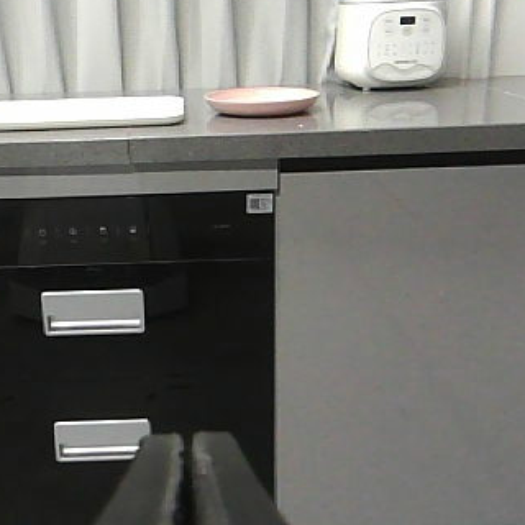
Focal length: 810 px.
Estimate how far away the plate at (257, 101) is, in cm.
134.0
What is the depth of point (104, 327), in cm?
132.0
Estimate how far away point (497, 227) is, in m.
1.255
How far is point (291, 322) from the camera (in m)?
1.312
